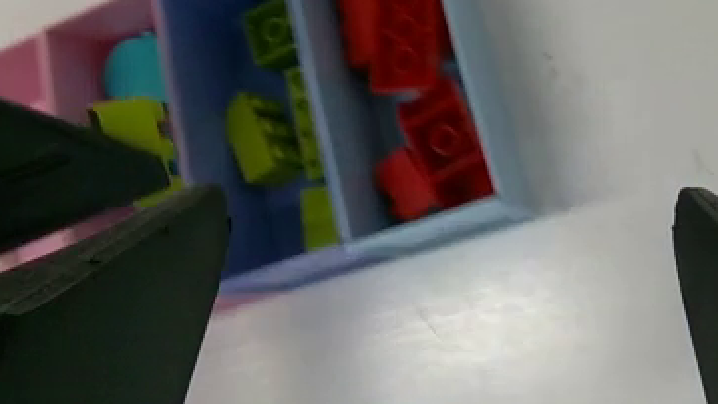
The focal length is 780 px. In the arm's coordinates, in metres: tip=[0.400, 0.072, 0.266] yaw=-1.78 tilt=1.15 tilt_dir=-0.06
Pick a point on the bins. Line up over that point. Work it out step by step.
Bins: at (480, 92)
Going straight down, the gripper lands at: (629, 267)
Error right in the image ≈ -0.061 m
Error up in the image ≈ 0.081 m
Image right, in the arm's axes = (cos(yaw), sin(yaw)) = (cos(-1.78), sin(-1.78)) = (-0.208, -0.978)
Image up, in the arm's axes = (-sin(yaw), cos(yaw)) = (0.978, -0.208)
Move = error right × image right + error up × image up = -0.061 × (-0.208, -0.978) + 0.081 × (0.978, -0.208) = (0.092, 0.043) m
Target = tip + move = (0.400, 0.072) + (0.092, 0.043) = (0.492, 0.115) m
Length of the move = √(0.092² + 0.043²) = 0.102 m
Lined up already (within 0.02 m)? 0.102 ≥ 0.02, so no
